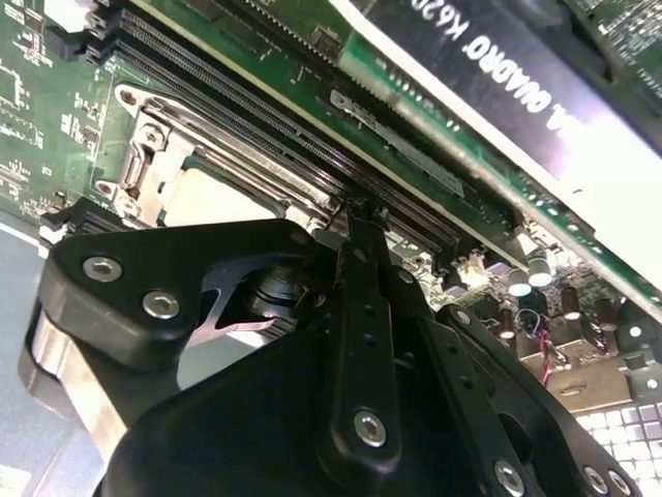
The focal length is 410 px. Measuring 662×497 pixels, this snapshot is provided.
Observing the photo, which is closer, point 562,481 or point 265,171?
point 562,481

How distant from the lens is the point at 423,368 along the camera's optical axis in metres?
0.088

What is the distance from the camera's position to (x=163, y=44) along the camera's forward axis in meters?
0.120

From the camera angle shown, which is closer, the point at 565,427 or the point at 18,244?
the point at 565,427

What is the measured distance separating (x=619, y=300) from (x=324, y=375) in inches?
5.99

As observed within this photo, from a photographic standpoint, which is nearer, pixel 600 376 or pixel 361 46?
pixel 361 46

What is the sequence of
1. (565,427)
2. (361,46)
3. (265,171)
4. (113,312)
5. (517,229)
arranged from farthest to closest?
(265,171)
(517,229)
(565,427)
(113,312)
(361,46)

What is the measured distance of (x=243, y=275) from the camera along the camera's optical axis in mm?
104

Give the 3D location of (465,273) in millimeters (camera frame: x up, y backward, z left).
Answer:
(-10, -149, -50)

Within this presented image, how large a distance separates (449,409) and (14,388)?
0.647ft

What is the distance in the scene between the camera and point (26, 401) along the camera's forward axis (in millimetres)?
181

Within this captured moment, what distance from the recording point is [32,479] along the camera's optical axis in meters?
0.170

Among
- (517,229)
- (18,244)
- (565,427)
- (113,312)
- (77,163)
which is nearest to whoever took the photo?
(113,312)

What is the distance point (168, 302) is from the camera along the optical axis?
0.238 feet

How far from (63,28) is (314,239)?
90mm

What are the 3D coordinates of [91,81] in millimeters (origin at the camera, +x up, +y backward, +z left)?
(56, -139, 81)

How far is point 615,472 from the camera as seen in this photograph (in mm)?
81

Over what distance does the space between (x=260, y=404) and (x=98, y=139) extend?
0.454 ft

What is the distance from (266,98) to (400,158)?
0.049 meters

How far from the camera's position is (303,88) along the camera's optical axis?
0.327ft

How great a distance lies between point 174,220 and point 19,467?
0.400ft

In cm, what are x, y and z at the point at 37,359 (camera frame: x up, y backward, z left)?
(-2.1, -7.5, 5.4)

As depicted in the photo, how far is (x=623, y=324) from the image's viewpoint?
0.166m
